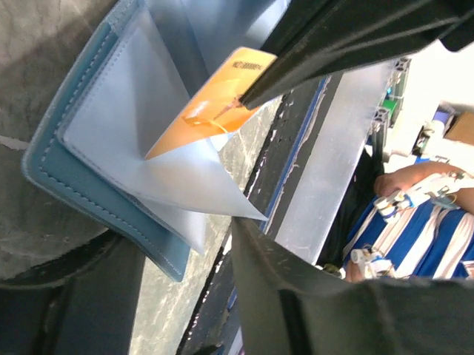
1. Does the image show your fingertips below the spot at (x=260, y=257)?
No.
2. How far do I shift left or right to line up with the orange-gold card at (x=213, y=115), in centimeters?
Should be 1.0 centimeters to the right.
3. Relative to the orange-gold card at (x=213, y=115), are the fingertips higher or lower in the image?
In the image, the fingertips appear lower than the orange-gold card at (x=213, y=115).
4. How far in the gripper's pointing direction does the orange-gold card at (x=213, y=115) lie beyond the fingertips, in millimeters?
Something like 27 millimeters.
